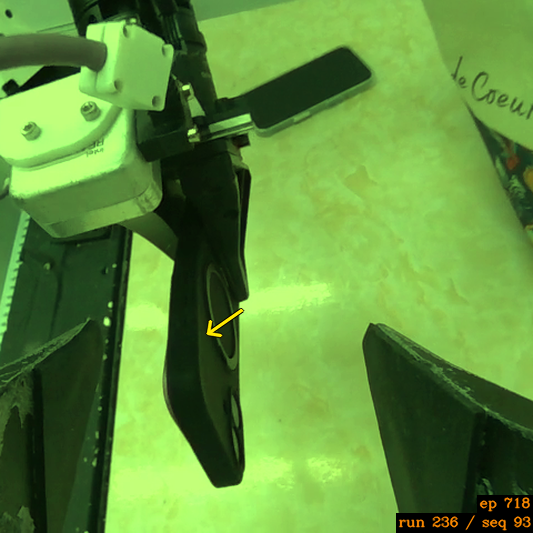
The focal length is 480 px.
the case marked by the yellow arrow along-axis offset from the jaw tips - 3.3 centimeters
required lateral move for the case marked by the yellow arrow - left
